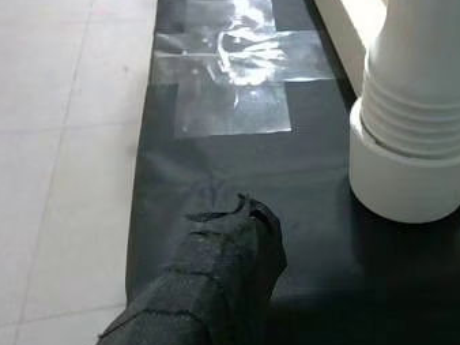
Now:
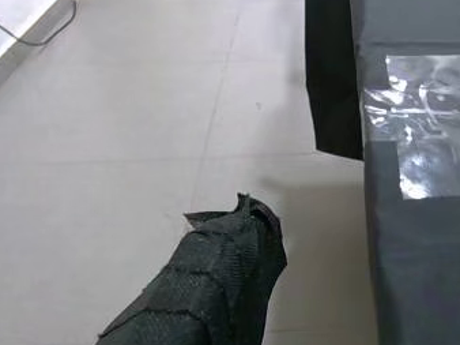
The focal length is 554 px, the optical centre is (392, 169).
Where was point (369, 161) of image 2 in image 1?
[149, 104]
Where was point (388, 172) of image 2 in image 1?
[164, 114]
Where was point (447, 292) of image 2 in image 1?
hidden
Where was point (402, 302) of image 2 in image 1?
[146, 238]
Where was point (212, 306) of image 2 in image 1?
on the gripper
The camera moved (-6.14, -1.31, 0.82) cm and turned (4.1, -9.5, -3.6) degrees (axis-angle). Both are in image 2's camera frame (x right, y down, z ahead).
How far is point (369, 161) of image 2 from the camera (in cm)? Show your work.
Match in image 1: (149, 104)
Lens distortion: small
Without the rotation = (149, 104) rotated by (-4.1, 9.5, 3.6) degrees = (256, 135)
Disparity in x = 256 - 369 = -113 px
Pixels from centre = 256 - 392 = -136 px
Depth = (focal length × move right - pixels from centre × move ahead) / disparity = (554 × (-6.14) - (-136) × 0.82) / (-113) = (-3401.56 - (-111.52)) / (-113) = -3290.04 / (-113) = 29.1 cm
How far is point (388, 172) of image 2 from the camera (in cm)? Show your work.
Match in image 1: (164, 114)
Lens distortion: small
Without the rotation = (164, 114) rotated by (-4.1, 9.5, 3.6) degrees = (269, 145)
Disparity in x = 269 - 388 = -119 px
Pixels from centre = 269 - 392 = -123 px
Depth = (focal length × move right - pixels from centre × move ahead) / disparity = (554 × (-6.14) - (-123) × 0.82) / (-119) = (-3401.56 - (-100.86)) / (-119) = -3300.7 / (-119) = 27.7 cm
